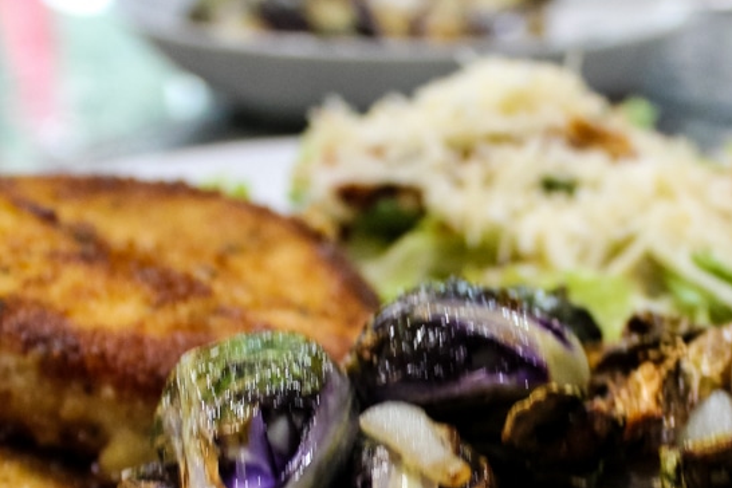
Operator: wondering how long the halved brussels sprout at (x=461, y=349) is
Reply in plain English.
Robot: Roughly 3.4 centimetres.
